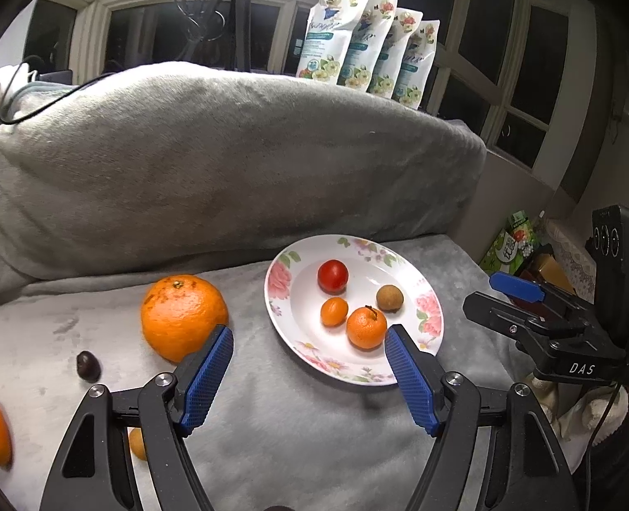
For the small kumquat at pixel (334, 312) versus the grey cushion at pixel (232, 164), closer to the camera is the grey cushion.
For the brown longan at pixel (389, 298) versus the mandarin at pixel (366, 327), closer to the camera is the mandarin.
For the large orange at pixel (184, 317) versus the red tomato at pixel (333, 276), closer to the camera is the large orange.
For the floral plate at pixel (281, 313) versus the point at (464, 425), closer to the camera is the point at (464, 425).
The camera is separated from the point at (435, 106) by 111 centimetres.
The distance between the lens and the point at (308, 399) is 18 centimetres.
